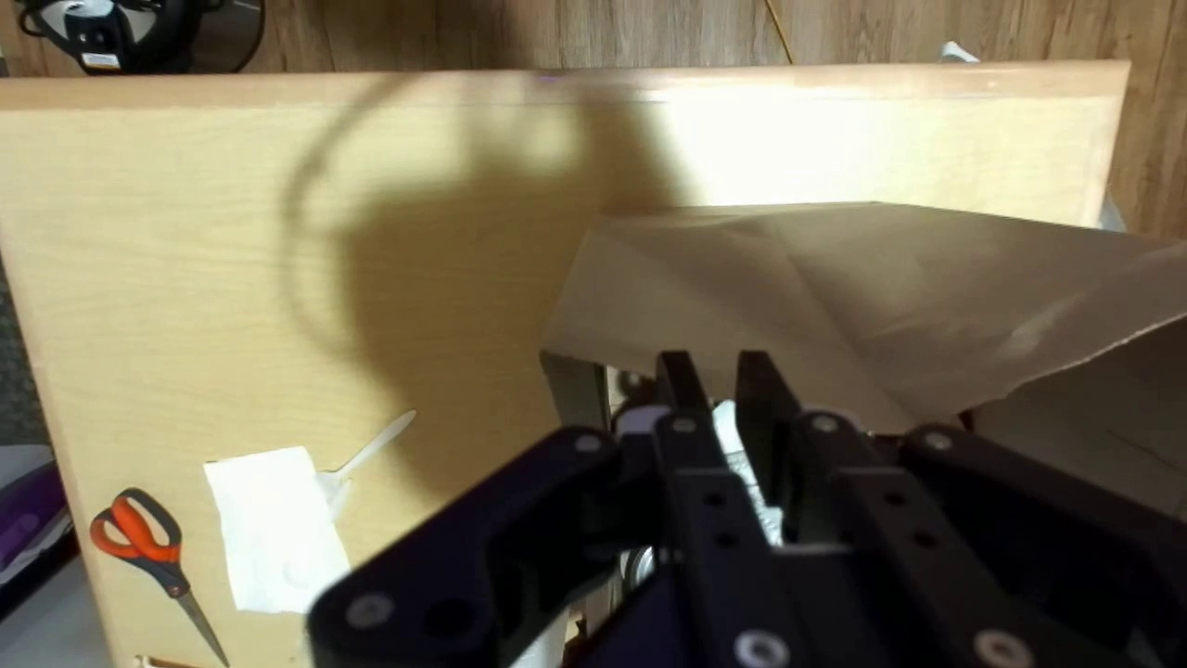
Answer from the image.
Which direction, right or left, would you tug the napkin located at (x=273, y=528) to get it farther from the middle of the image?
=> left
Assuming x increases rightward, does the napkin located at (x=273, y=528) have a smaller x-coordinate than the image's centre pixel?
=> yes
